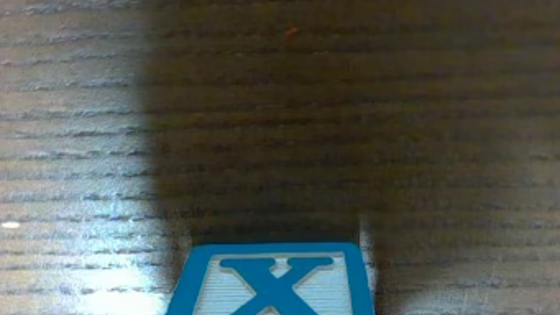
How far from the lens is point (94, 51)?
0.08 m

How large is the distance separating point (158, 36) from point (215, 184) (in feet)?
0.08

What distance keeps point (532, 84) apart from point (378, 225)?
3.2 cm

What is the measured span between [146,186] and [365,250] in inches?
1.55

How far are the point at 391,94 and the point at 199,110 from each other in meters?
0.03

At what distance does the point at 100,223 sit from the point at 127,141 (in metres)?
0.02

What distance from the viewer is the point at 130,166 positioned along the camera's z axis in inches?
3.53

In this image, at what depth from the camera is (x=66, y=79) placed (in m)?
0.09

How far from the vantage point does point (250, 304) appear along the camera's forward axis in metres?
0.08

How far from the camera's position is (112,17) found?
0.08m

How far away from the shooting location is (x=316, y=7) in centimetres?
8.0

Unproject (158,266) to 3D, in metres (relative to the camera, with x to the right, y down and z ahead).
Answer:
(-0.022, 0.020, 0.095)

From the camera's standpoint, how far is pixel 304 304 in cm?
7.9

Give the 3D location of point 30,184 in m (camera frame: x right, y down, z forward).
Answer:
(-0.043, 0.005, 0.091)

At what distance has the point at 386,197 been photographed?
8.9 cm

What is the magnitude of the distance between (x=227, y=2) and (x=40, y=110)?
0.117 feet

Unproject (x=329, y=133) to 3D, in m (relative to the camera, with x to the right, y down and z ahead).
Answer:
(0.008, -0.004, 0.086)

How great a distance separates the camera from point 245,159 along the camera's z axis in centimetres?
8.8
